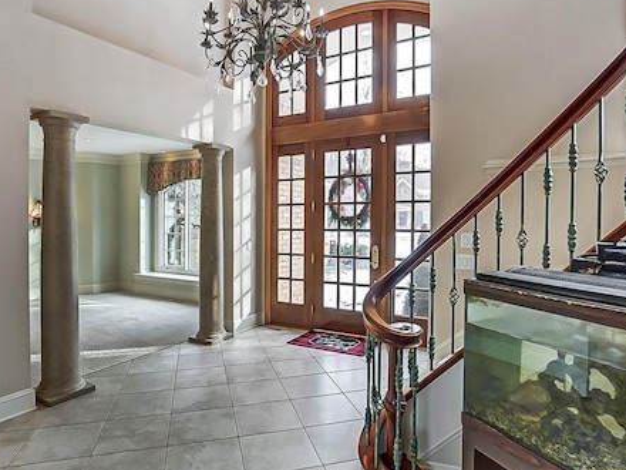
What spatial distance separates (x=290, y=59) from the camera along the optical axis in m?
2.91

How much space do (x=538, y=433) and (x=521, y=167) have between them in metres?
1.19

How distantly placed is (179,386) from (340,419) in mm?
1522

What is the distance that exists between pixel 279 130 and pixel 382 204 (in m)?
1.78

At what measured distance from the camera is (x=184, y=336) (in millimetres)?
5279

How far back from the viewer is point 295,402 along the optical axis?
3435 millimetres

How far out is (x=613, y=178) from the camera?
2884 mm

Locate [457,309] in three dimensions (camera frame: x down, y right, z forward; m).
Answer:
(0.61, 1.19, 3.41)

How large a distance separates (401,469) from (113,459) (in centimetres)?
179

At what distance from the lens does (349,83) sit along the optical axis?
5.18 meters

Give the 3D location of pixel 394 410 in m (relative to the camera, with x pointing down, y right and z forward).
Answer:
(0.88, 0.41, 2.12)

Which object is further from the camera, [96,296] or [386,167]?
[96,296]

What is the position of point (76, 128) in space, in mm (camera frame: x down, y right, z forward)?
(-908, -2021, 3394)

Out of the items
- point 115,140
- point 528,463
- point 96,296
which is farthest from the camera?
point 96,296

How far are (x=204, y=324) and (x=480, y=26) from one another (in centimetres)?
423

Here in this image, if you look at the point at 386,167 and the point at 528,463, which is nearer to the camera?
the point at 528,463

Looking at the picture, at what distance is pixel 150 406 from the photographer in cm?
334

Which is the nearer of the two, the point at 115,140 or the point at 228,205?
the point at 228,205

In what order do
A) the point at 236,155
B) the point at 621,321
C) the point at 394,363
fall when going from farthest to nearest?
the point at 236,155 → the point at 394,363 → the point at 621,321

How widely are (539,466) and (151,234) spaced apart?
25.7ft

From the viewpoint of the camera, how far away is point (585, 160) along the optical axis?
2.95 meters

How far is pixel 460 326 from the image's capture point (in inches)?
132

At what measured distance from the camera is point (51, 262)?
3334 millimetres
